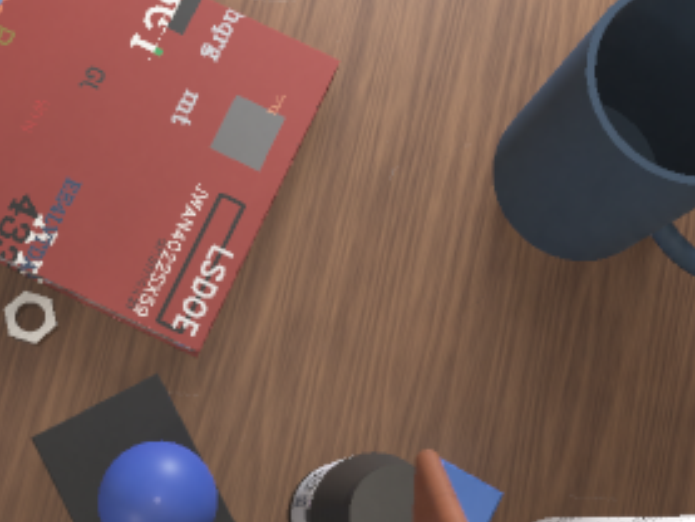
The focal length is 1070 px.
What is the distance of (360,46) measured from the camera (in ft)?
1.600

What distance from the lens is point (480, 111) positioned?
0.489 metres

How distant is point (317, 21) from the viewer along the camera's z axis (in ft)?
1.598

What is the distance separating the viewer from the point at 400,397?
453 mm

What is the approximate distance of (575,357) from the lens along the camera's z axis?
46.9 cm

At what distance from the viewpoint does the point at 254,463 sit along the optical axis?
0.437 meters

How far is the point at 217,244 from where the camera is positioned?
1.432 feet
